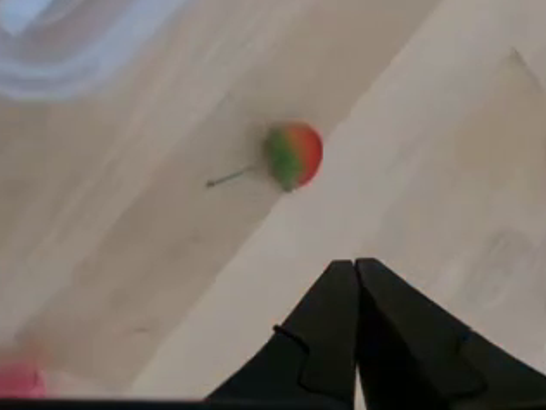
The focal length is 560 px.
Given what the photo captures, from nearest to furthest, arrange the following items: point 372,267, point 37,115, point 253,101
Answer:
1. point 372,267
2. point 37,115
3. point 253,101

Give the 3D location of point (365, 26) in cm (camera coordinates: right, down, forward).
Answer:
(4.2, -8.0, 24.8)

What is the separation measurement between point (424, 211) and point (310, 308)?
0.20 metres

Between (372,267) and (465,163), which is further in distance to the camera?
(465,163)

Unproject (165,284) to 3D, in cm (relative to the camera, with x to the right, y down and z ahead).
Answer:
(-4.4, 3.2, 23.1)

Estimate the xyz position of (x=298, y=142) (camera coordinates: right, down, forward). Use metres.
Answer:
(0.011, -0.026, 0.232)

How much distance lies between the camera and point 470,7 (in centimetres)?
26.8

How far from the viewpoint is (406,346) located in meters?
0.07

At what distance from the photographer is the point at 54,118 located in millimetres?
206

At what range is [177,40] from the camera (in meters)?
0.22

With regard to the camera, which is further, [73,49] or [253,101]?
[253,101]

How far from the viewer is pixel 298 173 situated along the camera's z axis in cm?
23.2

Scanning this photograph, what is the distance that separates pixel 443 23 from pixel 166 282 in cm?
17.5

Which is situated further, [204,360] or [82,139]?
[204,360]

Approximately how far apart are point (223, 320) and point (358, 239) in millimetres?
72

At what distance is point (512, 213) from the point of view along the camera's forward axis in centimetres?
29.6

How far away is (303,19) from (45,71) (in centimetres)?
10.5

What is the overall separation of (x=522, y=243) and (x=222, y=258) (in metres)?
0.17

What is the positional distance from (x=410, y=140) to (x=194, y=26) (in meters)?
0.11

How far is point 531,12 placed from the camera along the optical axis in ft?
0.93

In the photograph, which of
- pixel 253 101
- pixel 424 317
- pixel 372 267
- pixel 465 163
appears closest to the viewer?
pixel 424 317

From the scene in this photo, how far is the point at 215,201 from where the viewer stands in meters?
0.23

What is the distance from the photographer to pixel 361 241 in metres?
0.26
